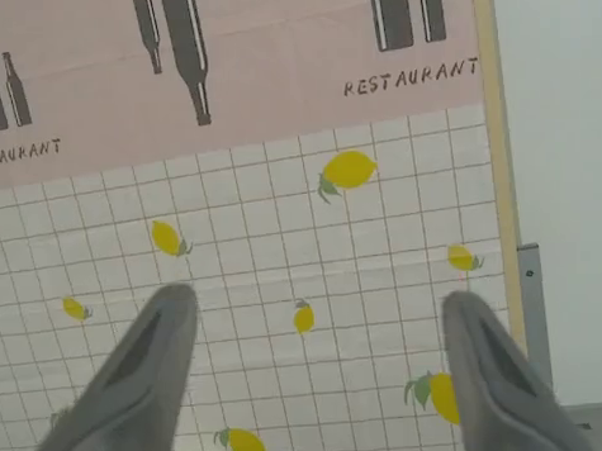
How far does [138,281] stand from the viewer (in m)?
0.94

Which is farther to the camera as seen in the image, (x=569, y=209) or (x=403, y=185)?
(x=569, y=209)

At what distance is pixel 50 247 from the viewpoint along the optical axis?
3.126 feet

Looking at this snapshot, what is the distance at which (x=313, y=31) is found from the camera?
2.698ft

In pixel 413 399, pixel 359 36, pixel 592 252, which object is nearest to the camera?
pixel 359 36

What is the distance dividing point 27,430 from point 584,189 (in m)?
0.98

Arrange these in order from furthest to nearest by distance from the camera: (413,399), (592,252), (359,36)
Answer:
(592,252) → (413,399) → (359,36)

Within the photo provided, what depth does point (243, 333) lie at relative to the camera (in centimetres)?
92.5

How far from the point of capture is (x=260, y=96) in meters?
0.85

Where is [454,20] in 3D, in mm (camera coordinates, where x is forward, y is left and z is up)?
(789, -191, 254)

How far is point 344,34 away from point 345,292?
34.6 cm

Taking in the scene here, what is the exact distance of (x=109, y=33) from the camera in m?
0.87

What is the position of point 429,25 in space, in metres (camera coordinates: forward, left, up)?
(0.796, -0.161, 0.250)

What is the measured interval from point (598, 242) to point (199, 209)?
2.001 feet

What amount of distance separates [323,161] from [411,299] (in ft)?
0.74

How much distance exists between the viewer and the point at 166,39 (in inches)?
33.75

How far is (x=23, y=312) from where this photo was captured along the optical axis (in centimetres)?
98.7

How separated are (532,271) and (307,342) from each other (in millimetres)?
372

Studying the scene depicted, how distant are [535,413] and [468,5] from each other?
2.571 ft

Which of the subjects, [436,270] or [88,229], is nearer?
[436,270]

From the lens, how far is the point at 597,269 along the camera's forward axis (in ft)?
3.20

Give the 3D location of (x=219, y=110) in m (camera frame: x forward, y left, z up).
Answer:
(0.864, 0.110, 0.156)
